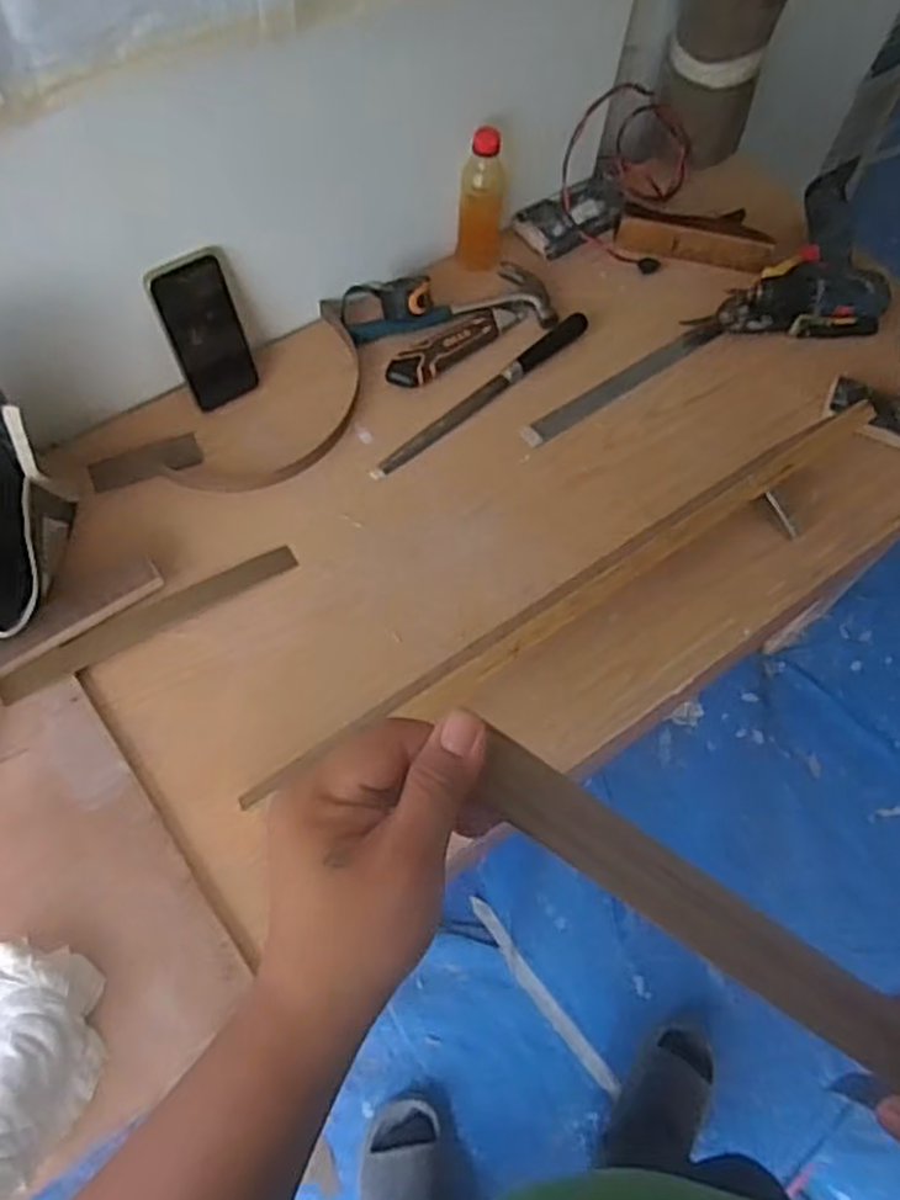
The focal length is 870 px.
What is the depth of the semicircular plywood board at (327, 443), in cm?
97.7
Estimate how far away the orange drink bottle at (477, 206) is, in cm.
103.9
